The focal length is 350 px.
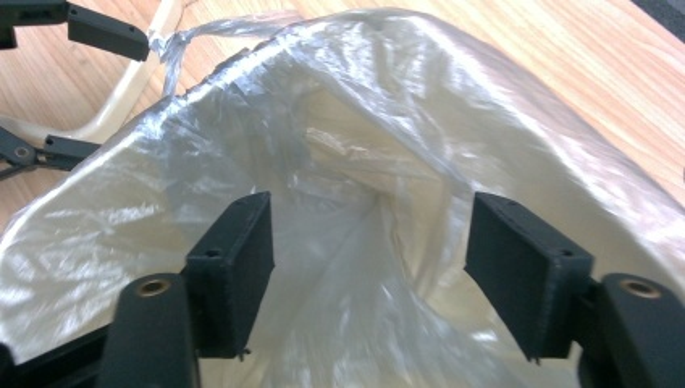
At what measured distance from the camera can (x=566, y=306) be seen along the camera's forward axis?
0.066 meters

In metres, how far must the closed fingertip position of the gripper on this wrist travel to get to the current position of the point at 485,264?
0.038

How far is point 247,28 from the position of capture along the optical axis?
0.288 m

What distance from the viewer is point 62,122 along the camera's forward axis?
0.261 meters

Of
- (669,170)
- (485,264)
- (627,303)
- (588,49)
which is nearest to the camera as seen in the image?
(627,303)

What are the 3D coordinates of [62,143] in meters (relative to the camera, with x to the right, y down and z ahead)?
(-0.161, -0.029, 0.201)

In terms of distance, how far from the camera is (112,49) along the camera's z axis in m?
0.208

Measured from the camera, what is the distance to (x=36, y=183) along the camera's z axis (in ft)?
0.816

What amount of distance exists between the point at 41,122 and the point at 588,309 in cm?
34.2

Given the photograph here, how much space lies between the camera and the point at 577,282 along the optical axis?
6.5 cm

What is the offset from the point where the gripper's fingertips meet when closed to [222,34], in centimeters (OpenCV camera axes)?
(-10.7, -13.7, 17.4)

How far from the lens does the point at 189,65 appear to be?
0.915ft

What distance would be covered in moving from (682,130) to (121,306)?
377 millimetres

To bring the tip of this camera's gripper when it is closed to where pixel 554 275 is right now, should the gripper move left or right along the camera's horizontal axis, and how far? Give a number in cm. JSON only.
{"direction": "right", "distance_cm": 3.1}

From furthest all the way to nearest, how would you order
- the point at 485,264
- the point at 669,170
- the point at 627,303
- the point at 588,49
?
1. the point at 588,49
2. the point at 669,170
3. the point at 485,264
4. the point at 627,303

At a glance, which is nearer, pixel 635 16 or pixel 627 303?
pixel 627 303

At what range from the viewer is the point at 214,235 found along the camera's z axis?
74 mm

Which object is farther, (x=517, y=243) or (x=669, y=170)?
(x=669, y=170)

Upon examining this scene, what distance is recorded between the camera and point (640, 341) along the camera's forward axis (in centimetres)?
4.9

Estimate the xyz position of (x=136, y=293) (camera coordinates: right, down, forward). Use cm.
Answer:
(-3.5, 1.7, 6.0)

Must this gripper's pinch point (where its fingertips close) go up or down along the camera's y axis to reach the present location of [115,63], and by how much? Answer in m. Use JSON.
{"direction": "up", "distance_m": 0.109}

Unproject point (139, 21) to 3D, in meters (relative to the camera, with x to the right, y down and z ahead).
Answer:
(-0.167, -0.143, 0.289)

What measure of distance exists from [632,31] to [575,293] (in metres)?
0.346

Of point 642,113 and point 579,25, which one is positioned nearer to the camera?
point 642,113

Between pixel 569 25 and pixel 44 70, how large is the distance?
0.431 meters

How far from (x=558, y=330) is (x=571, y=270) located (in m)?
0.013

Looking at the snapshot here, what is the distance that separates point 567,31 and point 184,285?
356 mm
